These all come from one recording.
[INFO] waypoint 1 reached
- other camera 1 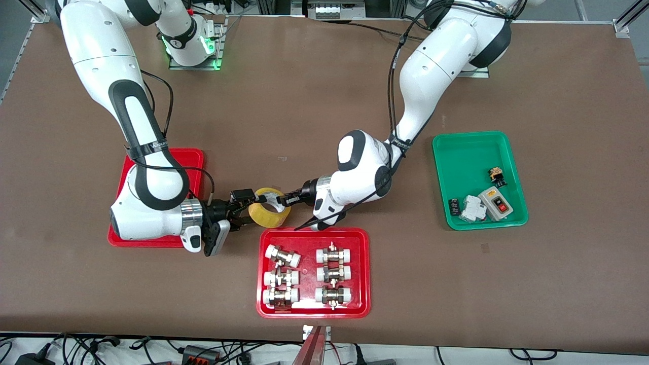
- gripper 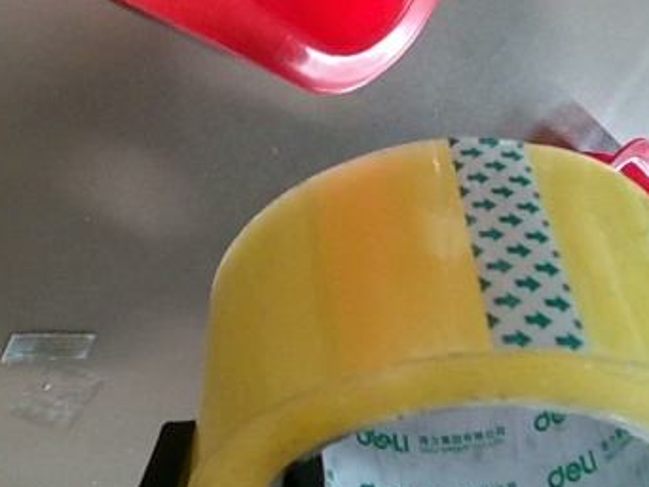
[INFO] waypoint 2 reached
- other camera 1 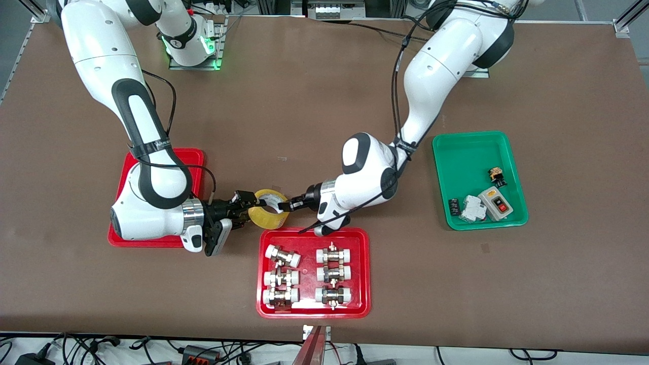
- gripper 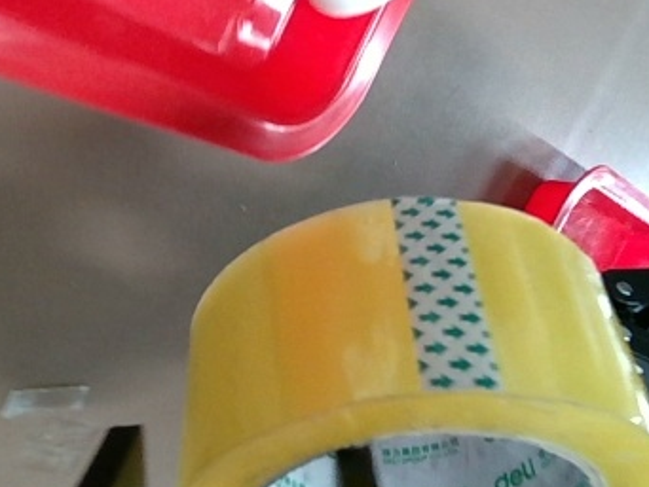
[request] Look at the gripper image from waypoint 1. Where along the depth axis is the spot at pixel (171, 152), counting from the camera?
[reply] 8.9 inches
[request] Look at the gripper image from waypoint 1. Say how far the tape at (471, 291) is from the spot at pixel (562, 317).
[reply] 0.5 inches
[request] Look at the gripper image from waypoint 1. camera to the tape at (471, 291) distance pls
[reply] 4.6 inches
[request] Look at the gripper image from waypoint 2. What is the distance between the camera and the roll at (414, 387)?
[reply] 5.2 inches
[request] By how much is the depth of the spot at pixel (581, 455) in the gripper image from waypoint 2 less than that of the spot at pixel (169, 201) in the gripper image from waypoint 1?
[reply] 3.5 inches
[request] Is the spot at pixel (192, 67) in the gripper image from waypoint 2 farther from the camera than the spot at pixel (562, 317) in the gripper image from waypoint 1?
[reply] Yes
